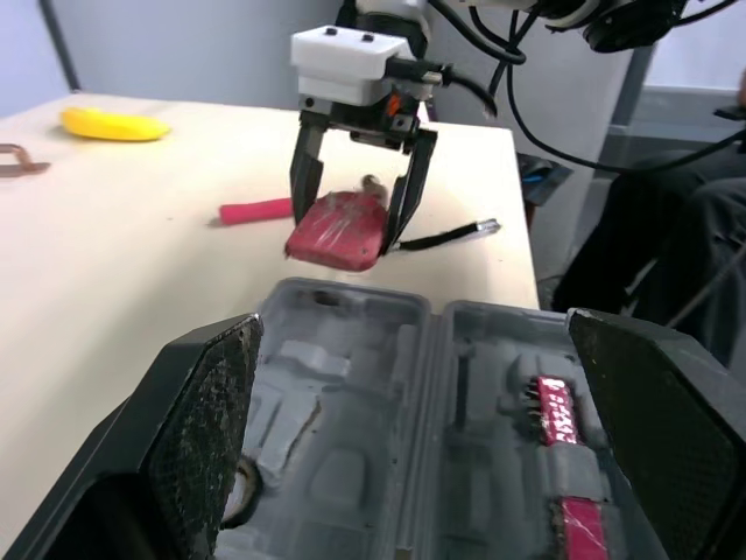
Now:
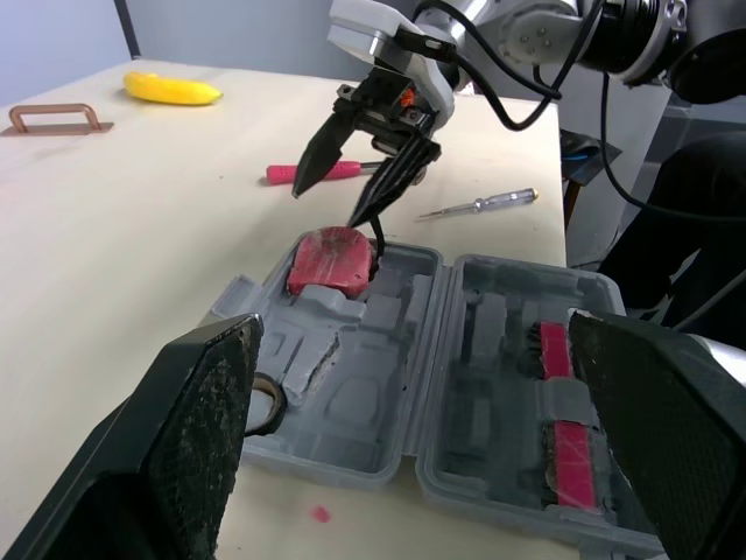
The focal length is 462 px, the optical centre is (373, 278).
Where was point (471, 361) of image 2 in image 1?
[466, 425]
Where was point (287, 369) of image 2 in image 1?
[262, 442]
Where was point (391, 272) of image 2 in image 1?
[374, 323]
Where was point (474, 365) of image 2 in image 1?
[470, 430]
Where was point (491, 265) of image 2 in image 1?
[482, 312]
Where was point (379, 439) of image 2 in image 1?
[370, 527]
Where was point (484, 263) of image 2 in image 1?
[474, 309]
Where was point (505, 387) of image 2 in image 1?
[505, 454]
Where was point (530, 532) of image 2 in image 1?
out of view
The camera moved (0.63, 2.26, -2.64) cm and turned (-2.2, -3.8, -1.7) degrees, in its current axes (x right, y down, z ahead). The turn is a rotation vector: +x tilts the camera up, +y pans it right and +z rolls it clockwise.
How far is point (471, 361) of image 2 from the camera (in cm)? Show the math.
Same point in image 1: (466, 425)
Lens distortion: small
With the camera's turn undone = (466, 425) rotated by (2.2, 3.8, 1.7) degrees = (493, 411)
Parallax in y = 411 - 361 = 50 px
Pixels from centre = 411 - 278 = 133 px
Depth = (focal length * move down - pixels from centre * move ahead) / parallax = (462 * 2.26 - 133 * (-2.64)) / 50 = (1044.12 - (-351.12)) / 50 = 1395.24 / 50 = 27.9 cm
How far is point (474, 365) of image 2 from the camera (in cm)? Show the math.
Same point in image 1: (470, 430)
Lens distortion: small
With the camera's turn undone = (470, 430) rotated by (2.2, 3.8, 1.7) degrees = (497, 416)
Parallax in y = 416 - 365 = 51 px
Pixels from centre = 416 - 278 = 138 px
Depth = (focal length * move down - pixels from centre * move ahead) / parallax = (462 * 2.26 - 138 * (-2.64)) / 51 = (1044.12 - (-364.32)) / 51 = 1408.44 / 51 = 27.6 cm
